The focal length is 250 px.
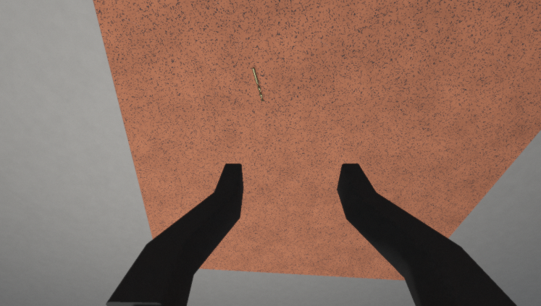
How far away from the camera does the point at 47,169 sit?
1.544 m

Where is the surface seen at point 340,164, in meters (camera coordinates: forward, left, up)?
(0.510, -0.139, -0.022)

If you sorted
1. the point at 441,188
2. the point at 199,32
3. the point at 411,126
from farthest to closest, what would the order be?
1. the point at 441,188
2. the point at 411,126
3. the point at 199,32

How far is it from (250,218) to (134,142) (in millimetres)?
306

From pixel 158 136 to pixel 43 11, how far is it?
1.110 m

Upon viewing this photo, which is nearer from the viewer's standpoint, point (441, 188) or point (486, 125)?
point (486, 125)

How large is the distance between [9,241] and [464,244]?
362.8cm

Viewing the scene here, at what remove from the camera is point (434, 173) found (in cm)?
52.9

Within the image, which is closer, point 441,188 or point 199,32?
point 199,32

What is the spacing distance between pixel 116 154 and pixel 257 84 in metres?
1.418

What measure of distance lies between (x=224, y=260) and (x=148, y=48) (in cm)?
57.1

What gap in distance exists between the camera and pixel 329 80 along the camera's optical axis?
15.94 inches

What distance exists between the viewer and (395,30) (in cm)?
36.2

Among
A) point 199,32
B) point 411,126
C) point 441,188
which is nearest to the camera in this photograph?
point 199,32

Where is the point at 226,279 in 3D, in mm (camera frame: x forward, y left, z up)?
(2371, 416, -1172)

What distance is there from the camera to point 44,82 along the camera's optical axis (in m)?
1.209

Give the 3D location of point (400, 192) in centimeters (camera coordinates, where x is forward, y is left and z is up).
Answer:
(56.1, -28.2, -8.6)

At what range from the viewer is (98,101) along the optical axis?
1.279 metres

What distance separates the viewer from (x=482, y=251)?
2.151 m

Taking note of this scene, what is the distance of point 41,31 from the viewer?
1072 millimetres

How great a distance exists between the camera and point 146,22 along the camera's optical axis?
13.64 inches

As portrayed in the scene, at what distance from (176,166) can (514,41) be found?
0.593 metres
